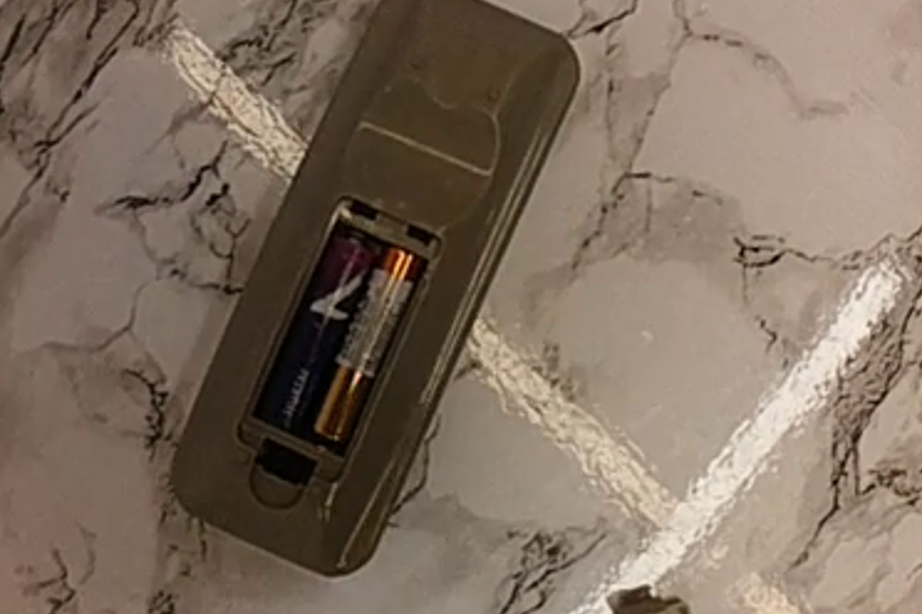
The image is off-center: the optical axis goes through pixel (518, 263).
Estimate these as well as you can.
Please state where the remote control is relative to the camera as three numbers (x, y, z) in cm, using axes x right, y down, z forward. (-1.3, -3.3, 17.6)
